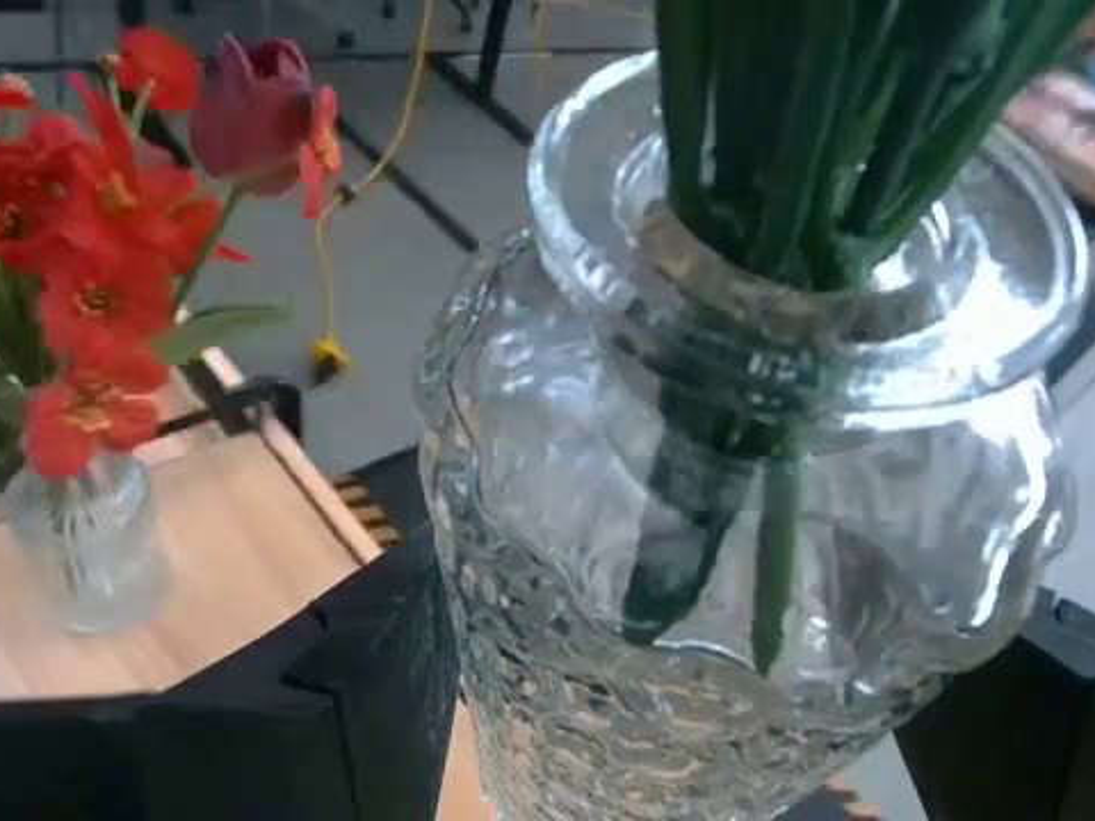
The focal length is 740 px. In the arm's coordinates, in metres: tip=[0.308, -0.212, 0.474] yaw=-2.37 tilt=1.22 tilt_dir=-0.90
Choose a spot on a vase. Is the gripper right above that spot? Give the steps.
Vase: at (83, 516)
Going straight down, the gripper lands: below the image
Offset right in the image ≈ -0.193 m
Offset up in the image ≈ 0.147 m
Image right, in the arm's axes = (cos(yaw), sin(yaw)) = (cos(-2.37), sin(-2.37)) = (-0.717, -0.697)
Image up, in the arm's axes = (-sin(yaw), cos(yaw)) = (0.697, -0.717)
Move = offset right · image right + offset up · image up = -0.193 · (-0.717, -0.697) + 0.147 · (0.697, -0.717) = (0.241, 0.029) m
Goal = tip + move = (0.308, -0.212) + (0.241, 0.029) = (0.549, -0.183) m
Length of the move = √(0.241² + 0.029²) = 0.243 m
Lined up (within 0.02 m)? 0.243 ≥ 0.02, so no
